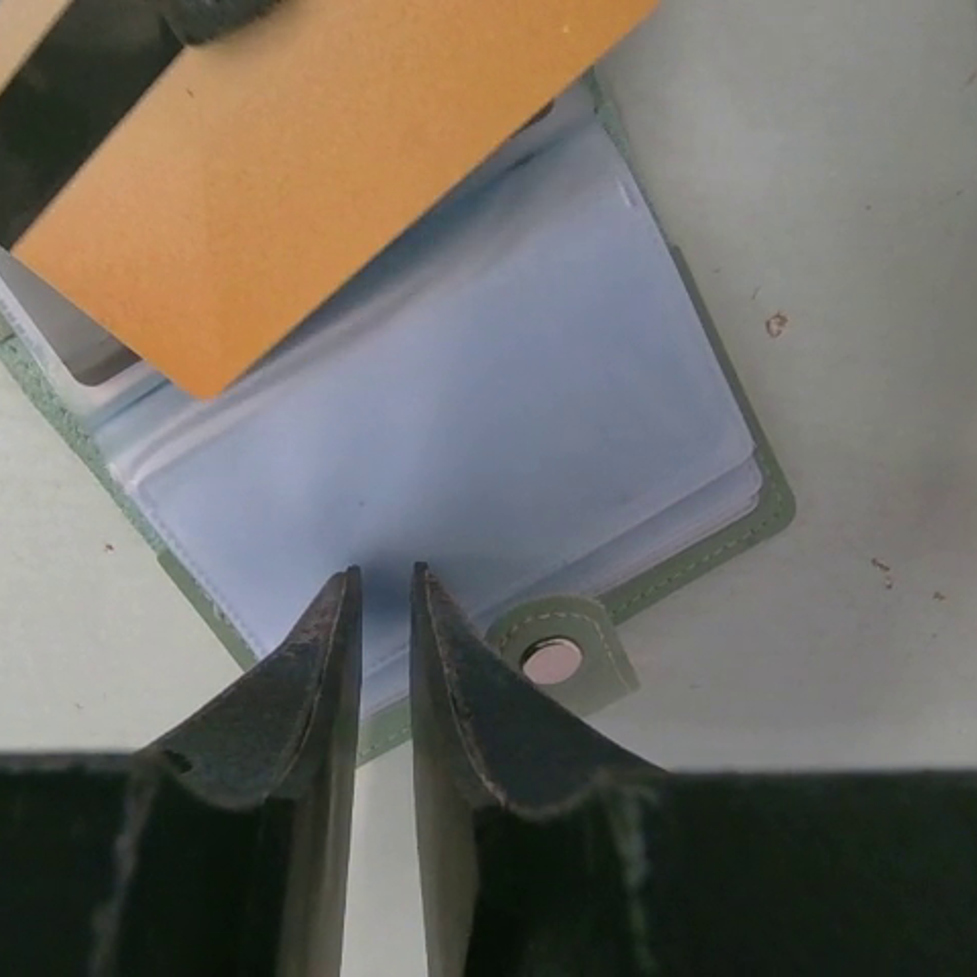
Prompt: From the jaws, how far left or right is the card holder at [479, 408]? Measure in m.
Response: 0.016 right

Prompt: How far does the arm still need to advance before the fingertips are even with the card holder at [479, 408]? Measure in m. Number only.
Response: 0.019

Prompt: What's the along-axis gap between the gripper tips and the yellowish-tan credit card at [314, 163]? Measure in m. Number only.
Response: 0.022

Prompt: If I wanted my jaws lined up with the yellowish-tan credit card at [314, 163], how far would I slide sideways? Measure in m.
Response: 0.008 left

